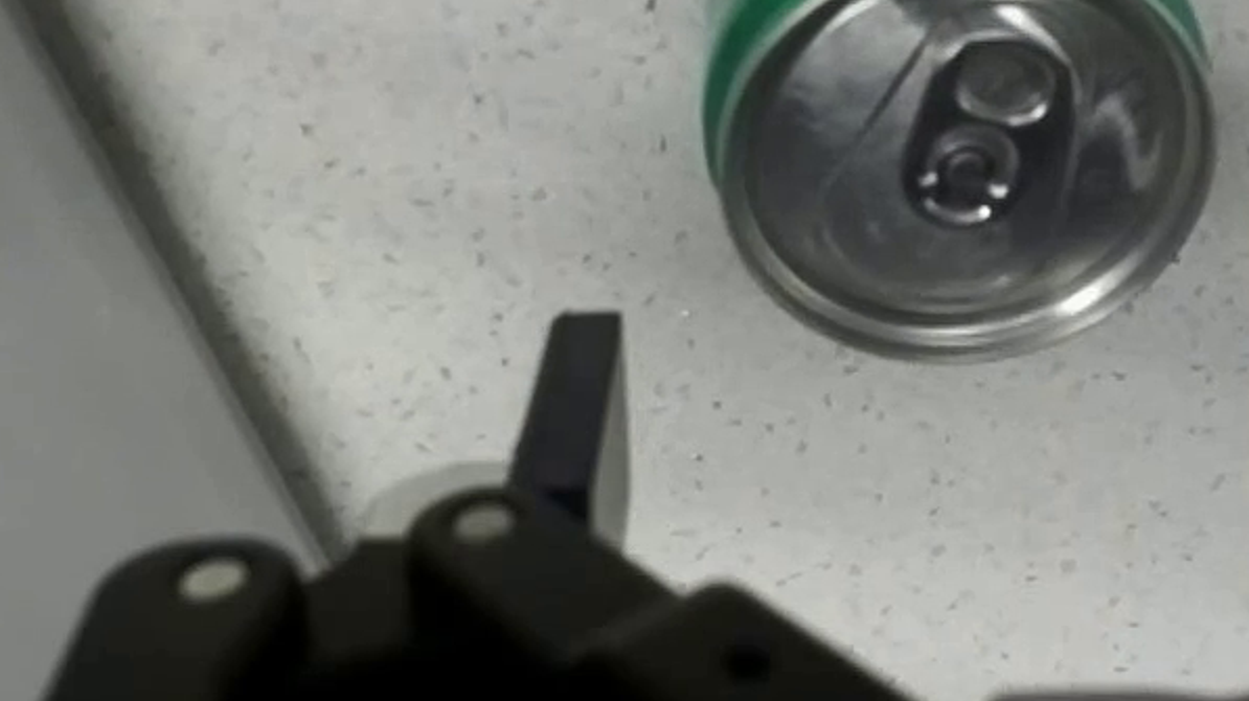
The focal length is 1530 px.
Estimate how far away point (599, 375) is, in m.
0.142
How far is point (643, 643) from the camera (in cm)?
9.2
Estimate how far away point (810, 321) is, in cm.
17.5
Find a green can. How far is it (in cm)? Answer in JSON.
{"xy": [955, 128], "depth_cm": 16.2}
